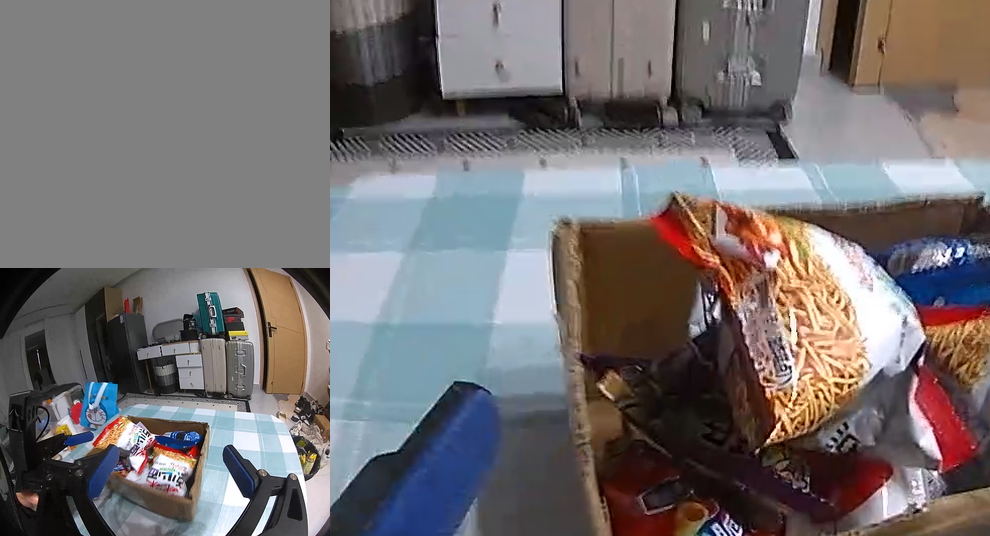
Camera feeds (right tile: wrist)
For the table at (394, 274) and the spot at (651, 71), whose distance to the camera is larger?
the spot at (651, 71)
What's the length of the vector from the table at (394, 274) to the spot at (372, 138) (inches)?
approximately 86.4 inches
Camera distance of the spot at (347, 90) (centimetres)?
approximately 236.8 centimetres
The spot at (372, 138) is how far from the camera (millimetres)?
approximately 2407 millimetres
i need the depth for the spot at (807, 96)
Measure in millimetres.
approximately 2859 millimetres
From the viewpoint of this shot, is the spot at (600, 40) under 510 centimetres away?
yes
